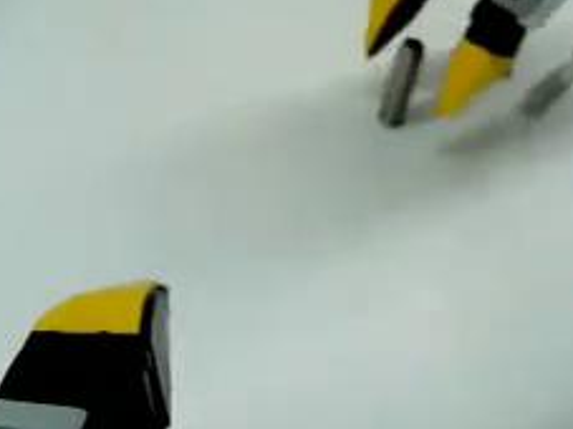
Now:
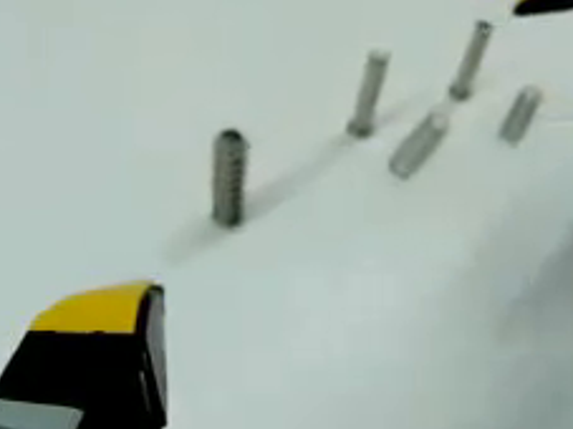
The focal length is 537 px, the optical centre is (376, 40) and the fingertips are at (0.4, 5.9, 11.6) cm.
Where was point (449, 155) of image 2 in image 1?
[570, 107]
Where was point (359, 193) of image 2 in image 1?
[493, 126]
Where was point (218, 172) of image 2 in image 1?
[395, 73]
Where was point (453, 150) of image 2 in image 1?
out of view
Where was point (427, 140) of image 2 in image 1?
[553, 90]
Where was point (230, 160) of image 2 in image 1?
[410, 63]
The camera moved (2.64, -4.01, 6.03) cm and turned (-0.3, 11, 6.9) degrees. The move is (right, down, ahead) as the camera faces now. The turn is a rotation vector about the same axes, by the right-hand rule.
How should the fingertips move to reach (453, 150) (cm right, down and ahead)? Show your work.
Same point in image 1: out of view, so can't triangulate
Depth ≈ 32.3 cm
Right of the camera ≈ 4.7 cm
Down from the camera ≈ 6.8 cm
Offset = (right, down, depth) - fingertips = (4.7, 6.8, 32.3) - (0.4, 5.9, 11.6) = (4.3, 0.9, 20.7) cm
Would closing now pinch that exact spot? no
